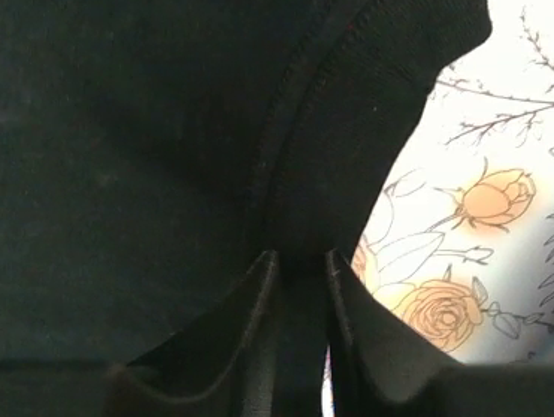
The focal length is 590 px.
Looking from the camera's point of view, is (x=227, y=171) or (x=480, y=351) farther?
(x=480, y=351)

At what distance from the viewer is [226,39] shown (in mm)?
137

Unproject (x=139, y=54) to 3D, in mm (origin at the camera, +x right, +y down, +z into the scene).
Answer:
(-32, -36, 138)

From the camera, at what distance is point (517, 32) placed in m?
0.130

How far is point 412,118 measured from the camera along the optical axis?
0.457 ft

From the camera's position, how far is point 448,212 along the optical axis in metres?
0.151

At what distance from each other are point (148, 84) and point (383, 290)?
8.2 centimetres

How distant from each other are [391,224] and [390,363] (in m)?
0.075

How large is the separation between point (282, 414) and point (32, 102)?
114mm

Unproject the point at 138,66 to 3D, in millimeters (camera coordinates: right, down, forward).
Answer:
(-33, -34, 140)

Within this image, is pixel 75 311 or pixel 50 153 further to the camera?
pixel 75 311

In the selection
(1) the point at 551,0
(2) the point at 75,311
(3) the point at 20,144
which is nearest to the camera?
(1) the point at 551,0

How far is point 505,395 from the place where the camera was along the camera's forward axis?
0.108 ft

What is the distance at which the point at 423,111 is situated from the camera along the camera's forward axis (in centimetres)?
13.8

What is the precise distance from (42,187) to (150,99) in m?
0.037

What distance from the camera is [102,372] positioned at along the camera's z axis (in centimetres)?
3.6

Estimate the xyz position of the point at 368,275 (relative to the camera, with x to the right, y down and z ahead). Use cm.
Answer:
(2.5, 1.8, 15.8)

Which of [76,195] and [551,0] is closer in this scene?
[551,0]

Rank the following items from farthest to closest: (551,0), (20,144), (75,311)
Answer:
(75,311) → (20,144) → (551,0)

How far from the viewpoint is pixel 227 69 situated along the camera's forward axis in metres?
0.140

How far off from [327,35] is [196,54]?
0.031 meters

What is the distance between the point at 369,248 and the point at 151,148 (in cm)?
6.2

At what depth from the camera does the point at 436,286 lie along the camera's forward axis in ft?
0.530
